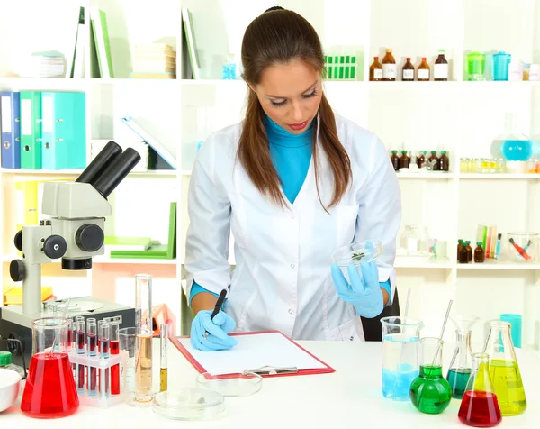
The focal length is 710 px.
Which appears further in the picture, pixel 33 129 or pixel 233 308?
pixel 33 129

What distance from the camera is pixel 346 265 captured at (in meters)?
1.55

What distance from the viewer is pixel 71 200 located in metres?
1.38

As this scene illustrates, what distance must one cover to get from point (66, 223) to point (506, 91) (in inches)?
110

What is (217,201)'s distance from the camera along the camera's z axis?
1.91m

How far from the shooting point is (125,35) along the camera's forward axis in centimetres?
362

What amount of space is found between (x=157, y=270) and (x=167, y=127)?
75cm

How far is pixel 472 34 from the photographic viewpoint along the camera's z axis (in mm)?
3598

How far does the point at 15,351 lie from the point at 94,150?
6.80 ft

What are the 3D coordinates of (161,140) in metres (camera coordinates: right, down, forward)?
(-0.56, -0.38, 3.67)

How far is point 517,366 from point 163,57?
2568 mm

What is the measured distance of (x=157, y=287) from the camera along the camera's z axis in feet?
12.3

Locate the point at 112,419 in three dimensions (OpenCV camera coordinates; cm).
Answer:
(-27, 35, 120)

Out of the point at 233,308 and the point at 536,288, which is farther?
the point at 536,288

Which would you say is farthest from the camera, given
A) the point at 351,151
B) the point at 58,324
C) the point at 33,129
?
the point at 33,129

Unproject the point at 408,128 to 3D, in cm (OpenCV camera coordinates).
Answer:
(71, -44, 363)

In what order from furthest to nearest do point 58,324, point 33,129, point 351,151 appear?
point 33,129 > point 351,151 > point 58,324

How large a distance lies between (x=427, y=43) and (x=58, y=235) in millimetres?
2671

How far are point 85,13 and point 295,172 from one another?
1.86 m

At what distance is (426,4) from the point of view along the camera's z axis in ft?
11.7

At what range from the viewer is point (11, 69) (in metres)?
3.61

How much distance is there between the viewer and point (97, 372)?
1.26 m
